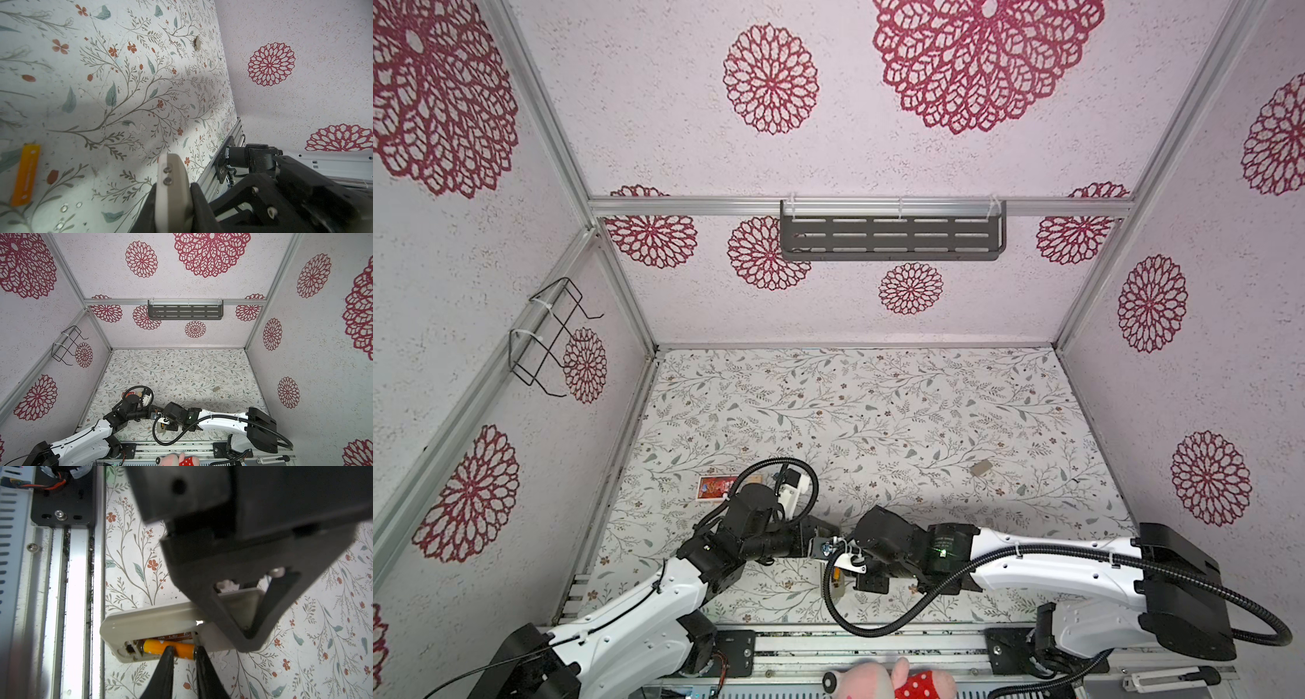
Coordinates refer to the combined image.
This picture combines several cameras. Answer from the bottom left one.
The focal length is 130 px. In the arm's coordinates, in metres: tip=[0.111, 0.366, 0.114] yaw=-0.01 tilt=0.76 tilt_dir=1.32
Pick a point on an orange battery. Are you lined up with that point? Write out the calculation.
Orange battery: at (181, 649)
Where the gripper would land, going straight down: (183, 653)
Gap right in the picture ≈ 0.000 m
Gap up in the picture ≈ 0.003 m
Picture right, in the arm's axes = (cos(yaw), sin(yaw)) = (cos(-0.01), sin(-0.01)) = (1.000, -0.010)
Picture up, in the arm's axes = (-sin(yaw), cos(yaw)) = (0.010, 1.000)
Move = gap right × picture right + gap up × picture up = 0.000 × (1.000, -0.010) + 0.003 × (0.010, 1.000) = (0.000, 0.003) m
New position = tip + move = (0.111, 0.366) + (0.000, 0.003) = (0.111, 0.369) m
Length of the move = √(0.000² + 0.003²) = 0.003 m
Lined up (within 0.02 m)? 0.003 < 0.02, so yes
